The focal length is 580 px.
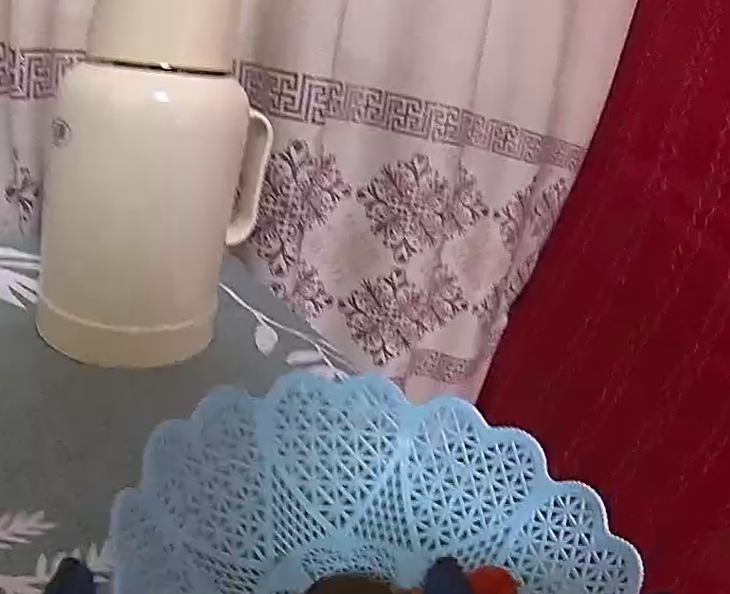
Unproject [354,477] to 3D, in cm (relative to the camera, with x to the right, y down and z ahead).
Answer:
(-0.4, 8.7, 27.7)

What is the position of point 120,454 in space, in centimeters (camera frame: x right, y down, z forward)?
(-12.2, 7.7, 26.5)

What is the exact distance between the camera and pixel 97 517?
0.22 meters

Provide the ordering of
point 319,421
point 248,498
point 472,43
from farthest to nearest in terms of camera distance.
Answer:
point 472,43, point 319,421, point 248,498

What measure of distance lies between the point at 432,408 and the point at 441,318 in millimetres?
692

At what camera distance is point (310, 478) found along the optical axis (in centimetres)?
26.6

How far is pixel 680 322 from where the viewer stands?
2.941 feet

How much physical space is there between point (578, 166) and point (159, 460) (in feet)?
3.45

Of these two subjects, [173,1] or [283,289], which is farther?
[283,289]

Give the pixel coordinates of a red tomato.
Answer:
(495, 591)

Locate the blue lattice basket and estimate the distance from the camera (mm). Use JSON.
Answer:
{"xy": [356, 463], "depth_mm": 279}

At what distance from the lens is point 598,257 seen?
1.03 metres

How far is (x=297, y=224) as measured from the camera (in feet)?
2.06

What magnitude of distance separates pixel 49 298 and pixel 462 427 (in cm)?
26.1

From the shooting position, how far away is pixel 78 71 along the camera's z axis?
29.3 centimetres

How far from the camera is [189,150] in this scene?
12.39 inches

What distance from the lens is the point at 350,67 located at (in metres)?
0.69

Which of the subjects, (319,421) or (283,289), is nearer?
(319,421)

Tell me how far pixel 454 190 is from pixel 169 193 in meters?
0.55

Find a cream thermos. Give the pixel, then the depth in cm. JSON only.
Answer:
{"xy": [148, 179], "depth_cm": 30.8}
